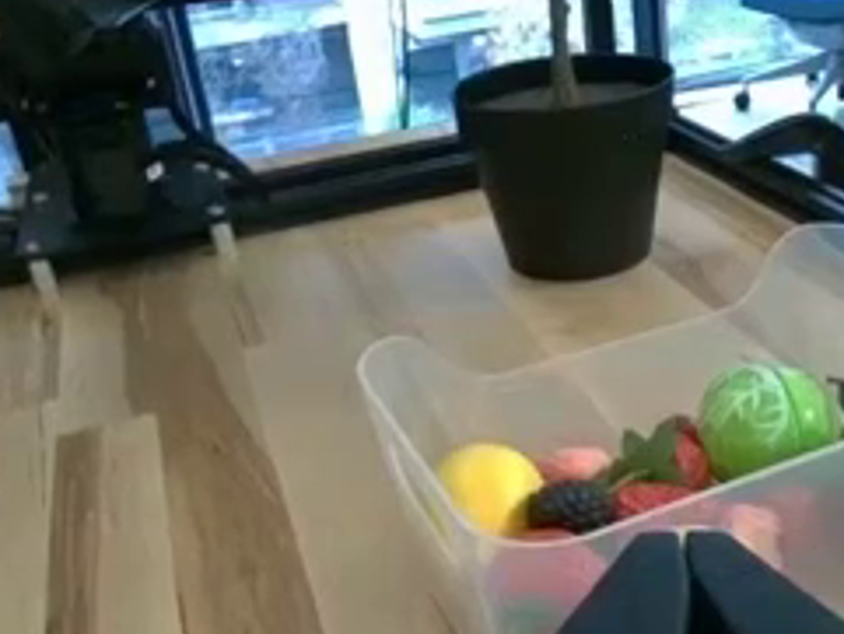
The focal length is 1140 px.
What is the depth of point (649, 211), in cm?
62.9
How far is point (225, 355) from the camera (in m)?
0.57
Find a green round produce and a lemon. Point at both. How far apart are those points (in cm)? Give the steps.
Green round produce: at (768, 422), depth ≈ 38.3 cm
Lemon: at (488, 474), depth ≈ 37.4 cm
Offset across the image ≈ 9.5 cm
Depth offset = 38.3 - 37.4 = 0.9 cm
Total distance = sqrt(offset across the image^2 + depth offset^2) = sqrt(9.5^2 + 0.9^2) = 9.5 cm
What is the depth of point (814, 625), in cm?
8.3
